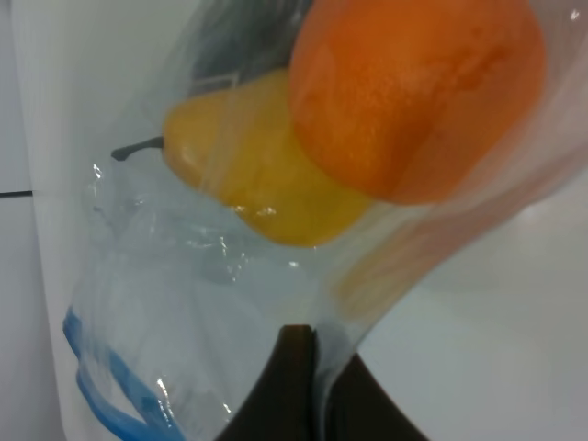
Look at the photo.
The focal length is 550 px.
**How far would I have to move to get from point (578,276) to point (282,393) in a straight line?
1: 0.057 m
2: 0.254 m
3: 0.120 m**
3

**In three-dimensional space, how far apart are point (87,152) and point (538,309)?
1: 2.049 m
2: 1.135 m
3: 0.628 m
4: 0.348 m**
4

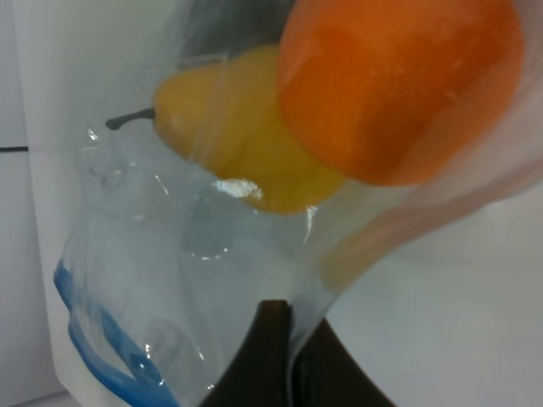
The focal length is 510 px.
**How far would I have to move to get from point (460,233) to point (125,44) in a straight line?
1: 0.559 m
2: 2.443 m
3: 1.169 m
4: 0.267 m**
4

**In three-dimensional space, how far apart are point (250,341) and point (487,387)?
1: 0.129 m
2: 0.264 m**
1

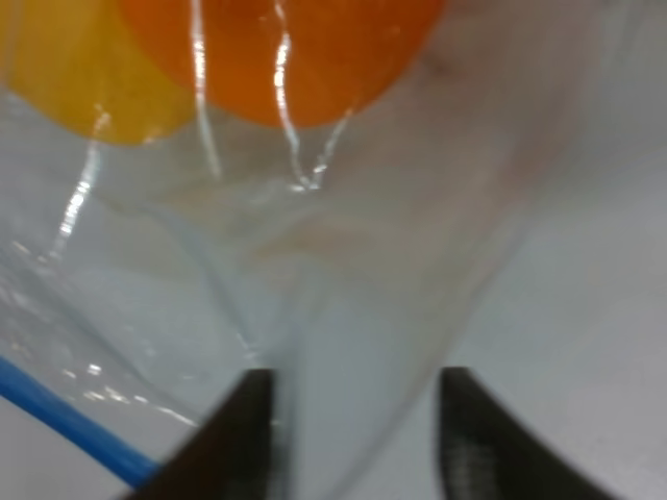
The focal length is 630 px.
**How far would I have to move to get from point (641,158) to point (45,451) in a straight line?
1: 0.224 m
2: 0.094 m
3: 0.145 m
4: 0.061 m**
1

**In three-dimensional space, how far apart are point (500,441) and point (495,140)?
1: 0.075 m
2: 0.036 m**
1

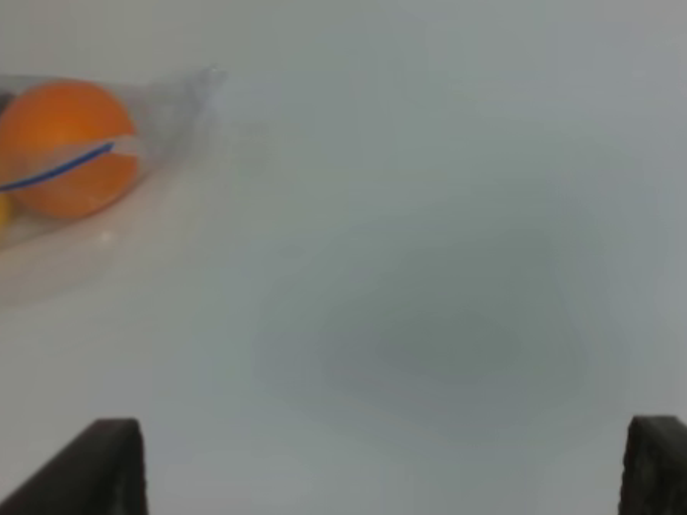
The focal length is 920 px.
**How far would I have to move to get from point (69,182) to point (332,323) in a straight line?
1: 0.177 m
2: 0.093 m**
1

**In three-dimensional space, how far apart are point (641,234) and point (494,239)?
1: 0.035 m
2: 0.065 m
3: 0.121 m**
2

